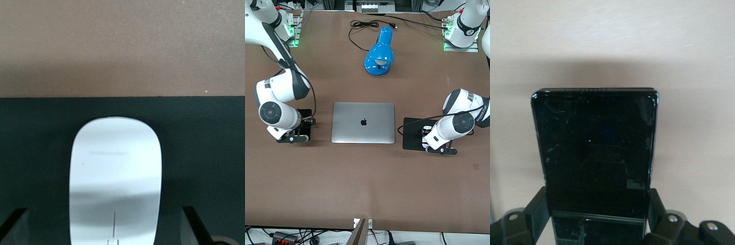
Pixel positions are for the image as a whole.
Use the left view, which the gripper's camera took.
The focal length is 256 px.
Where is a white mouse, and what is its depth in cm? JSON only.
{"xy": [116, 198], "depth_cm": 16.7}
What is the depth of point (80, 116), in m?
0.172
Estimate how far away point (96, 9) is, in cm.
15.6
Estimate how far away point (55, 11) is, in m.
0.155
